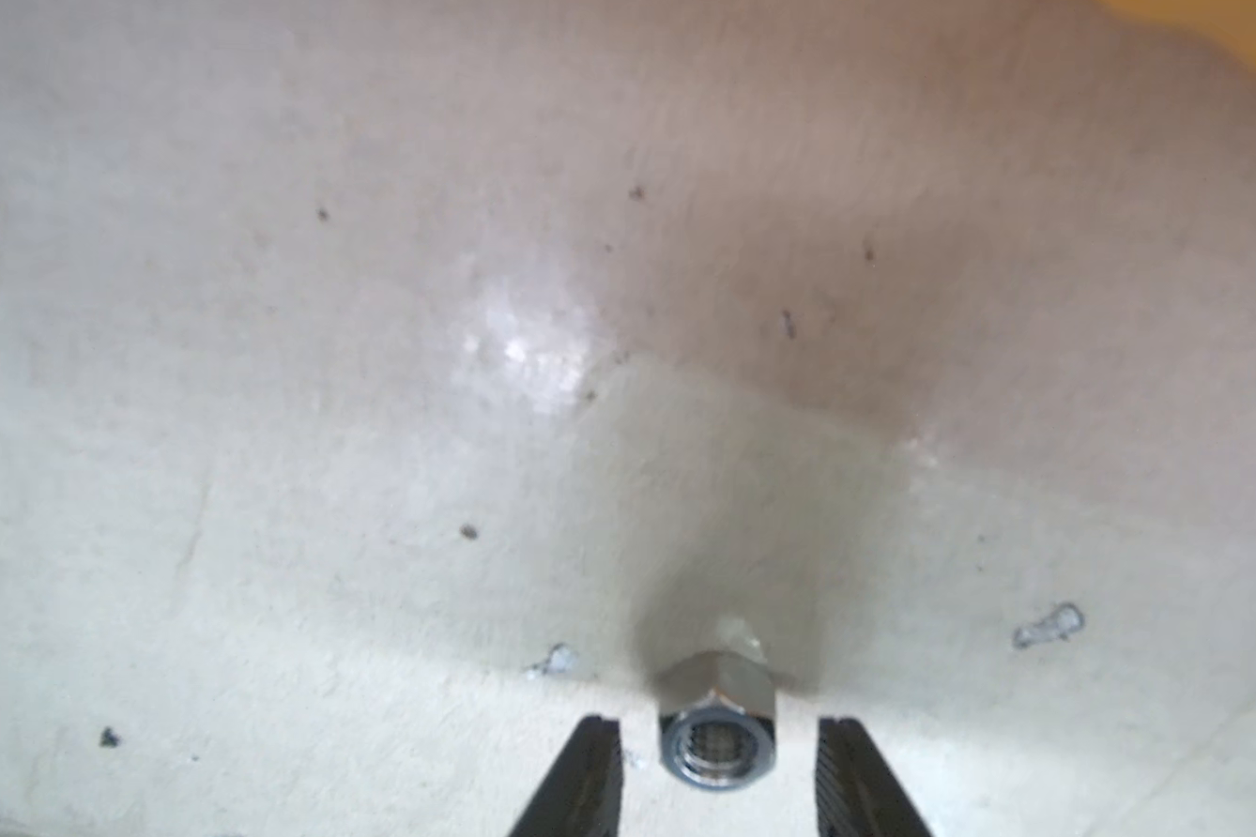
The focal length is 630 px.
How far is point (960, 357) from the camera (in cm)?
8.4
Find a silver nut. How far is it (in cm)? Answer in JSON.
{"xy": [720, 701], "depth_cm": 9.8}
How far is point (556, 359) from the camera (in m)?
0.09
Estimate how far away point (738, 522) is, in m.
0.09
